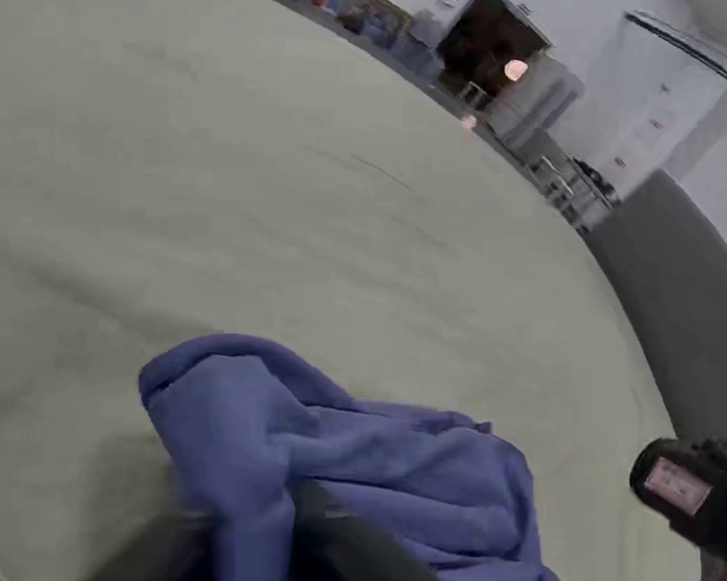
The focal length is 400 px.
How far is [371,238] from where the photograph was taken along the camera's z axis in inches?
14.67

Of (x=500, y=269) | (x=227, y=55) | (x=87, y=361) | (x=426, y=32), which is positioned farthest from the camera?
(x=426, y=32)

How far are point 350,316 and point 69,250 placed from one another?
189mm

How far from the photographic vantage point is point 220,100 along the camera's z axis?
14.53 inches

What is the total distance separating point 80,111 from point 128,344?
8.20 inches

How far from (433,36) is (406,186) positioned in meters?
6.707

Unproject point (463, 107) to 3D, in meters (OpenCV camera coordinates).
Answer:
(1.915, -3.193, 6.636)

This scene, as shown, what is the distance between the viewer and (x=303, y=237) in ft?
1.003

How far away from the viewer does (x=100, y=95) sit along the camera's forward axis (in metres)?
0.260

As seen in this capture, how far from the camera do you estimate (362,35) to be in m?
5.402

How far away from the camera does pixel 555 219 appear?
53.57 inches

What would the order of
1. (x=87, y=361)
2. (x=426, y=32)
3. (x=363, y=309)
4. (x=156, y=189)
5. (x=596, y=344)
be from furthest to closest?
(x=426, y=32) > (x=596, y=344) > (x=363, y=309) > (x=156, y=189) > (x=87, y=361)

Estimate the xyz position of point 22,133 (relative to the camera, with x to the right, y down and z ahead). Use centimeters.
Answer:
(-22.1, -11.4, 18.7)

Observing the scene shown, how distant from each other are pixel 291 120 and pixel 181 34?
0.219 m

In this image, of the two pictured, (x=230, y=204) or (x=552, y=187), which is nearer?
(x=230, y=204)

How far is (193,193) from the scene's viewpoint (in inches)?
10.11

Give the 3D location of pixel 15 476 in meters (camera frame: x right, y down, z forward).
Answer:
(-0.128, 0.073, 0.100)

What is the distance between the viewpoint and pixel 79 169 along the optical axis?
0.204 metres

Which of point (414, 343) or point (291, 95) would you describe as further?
point (291, 95)

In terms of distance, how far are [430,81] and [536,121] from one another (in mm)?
1946

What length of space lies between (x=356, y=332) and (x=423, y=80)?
654.1 centimetres

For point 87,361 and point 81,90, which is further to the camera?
point 81,90

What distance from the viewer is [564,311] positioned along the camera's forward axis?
2.287 ft
